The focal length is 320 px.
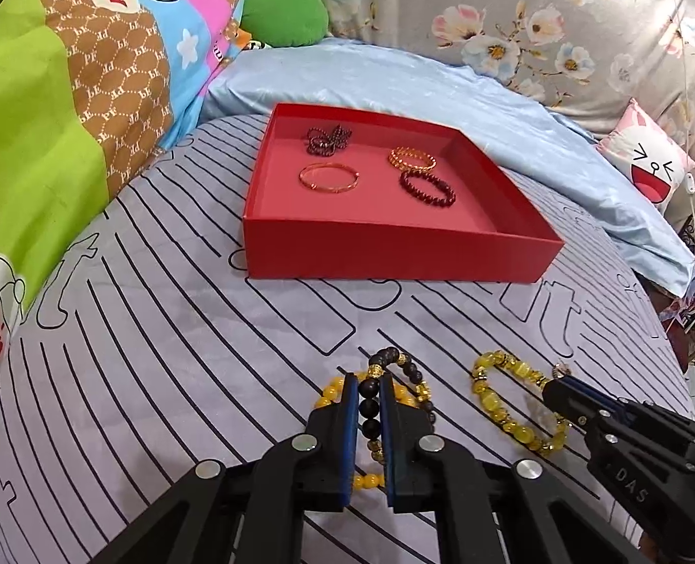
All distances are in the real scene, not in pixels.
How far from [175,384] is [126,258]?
112 millimetres

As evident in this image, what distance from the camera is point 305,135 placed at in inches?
14.03

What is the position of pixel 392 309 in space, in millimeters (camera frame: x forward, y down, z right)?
(205, 18, 29)

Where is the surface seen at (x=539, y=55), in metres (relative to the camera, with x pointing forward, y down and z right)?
(0.793, -0.876, 0.695)

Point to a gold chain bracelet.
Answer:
(412, 158)

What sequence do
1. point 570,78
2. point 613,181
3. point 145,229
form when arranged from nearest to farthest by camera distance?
point 145,229
point 613,181
point 570,78

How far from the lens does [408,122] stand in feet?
1.177

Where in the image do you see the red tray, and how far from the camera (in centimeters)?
[399, 254], 20.0 centimeters

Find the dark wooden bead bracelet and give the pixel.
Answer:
(390,375)

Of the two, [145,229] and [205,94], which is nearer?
[145,229]

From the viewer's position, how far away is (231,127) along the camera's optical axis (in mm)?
368

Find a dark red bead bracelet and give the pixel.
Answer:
(427, 189)

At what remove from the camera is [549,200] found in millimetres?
400

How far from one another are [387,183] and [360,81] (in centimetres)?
33.6

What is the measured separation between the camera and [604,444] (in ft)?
0.293

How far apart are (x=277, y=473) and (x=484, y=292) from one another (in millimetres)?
211

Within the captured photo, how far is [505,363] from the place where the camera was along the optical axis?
18.8 cm

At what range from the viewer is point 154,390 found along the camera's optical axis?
0.141 m

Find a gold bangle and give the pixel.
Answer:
[330,177]

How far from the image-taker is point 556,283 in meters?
0.261

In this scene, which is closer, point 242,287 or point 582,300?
point 242,287

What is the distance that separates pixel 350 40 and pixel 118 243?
110.4 centimetres

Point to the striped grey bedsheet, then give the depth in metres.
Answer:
[162,336], 0.163 metres
